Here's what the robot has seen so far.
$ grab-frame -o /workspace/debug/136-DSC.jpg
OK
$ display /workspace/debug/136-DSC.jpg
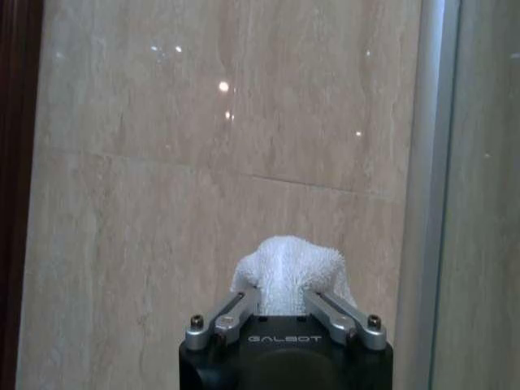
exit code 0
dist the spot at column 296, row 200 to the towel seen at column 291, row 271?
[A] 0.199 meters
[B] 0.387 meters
A
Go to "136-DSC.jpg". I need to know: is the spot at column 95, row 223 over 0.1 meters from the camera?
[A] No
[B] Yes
B
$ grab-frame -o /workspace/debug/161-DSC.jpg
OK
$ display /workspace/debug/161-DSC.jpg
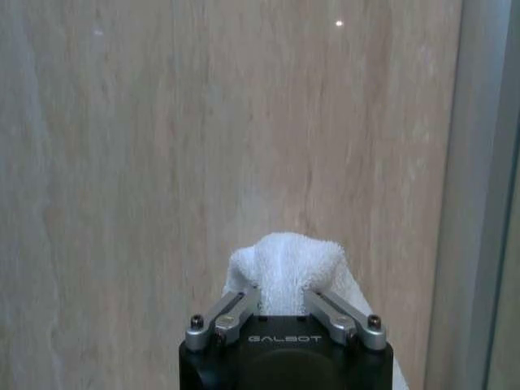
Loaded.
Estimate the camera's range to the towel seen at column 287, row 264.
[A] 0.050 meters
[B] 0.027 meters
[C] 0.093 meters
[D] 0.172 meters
D
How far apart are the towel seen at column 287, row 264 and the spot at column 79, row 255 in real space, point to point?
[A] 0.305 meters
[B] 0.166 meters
B
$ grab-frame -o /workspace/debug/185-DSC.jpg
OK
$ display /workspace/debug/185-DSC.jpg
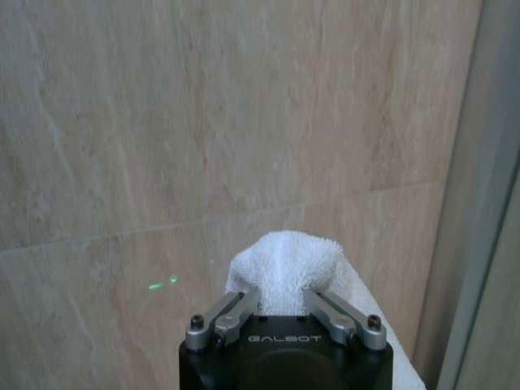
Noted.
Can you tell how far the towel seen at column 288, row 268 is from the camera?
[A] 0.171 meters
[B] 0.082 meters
A
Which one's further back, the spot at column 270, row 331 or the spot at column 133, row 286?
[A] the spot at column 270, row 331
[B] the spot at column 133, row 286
B
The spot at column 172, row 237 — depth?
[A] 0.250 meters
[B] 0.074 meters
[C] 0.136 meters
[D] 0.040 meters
A
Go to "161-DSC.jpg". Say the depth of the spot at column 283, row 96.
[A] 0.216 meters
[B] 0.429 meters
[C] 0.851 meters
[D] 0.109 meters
A
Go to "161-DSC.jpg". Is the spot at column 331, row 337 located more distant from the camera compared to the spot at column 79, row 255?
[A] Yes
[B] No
B
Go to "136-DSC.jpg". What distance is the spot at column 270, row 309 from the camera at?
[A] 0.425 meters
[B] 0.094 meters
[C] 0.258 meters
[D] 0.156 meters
D
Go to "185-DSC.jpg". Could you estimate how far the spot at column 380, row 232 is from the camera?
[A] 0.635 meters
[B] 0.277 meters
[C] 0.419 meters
B
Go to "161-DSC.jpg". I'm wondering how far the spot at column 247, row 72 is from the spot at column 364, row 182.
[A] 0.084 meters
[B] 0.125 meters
B
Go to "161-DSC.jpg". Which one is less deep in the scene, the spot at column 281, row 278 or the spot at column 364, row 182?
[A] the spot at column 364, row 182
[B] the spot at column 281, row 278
B
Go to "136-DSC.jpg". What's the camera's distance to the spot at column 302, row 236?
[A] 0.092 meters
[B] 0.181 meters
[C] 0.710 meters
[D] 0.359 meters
D
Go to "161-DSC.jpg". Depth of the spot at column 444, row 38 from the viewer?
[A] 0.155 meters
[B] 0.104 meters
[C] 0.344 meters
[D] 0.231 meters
D
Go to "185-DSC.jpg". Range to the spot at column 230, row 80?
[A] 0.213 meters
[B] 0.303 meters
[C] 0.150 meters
A
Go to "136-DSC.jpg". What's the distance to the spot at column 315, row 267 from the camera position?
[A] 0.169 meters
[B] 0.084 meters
A
